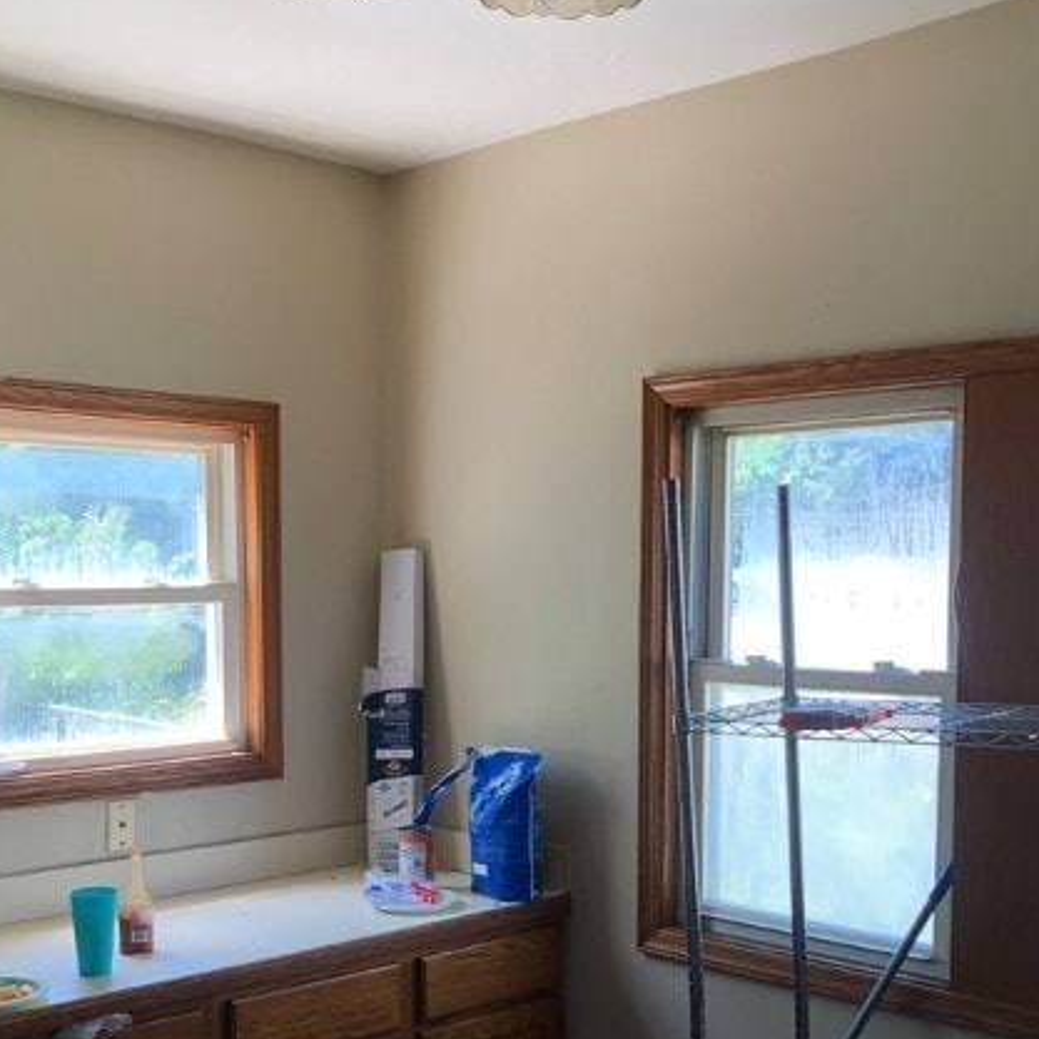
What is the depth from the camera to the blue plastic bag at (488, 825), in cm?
324.4
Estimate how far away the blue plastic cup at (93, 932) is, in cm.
266.2
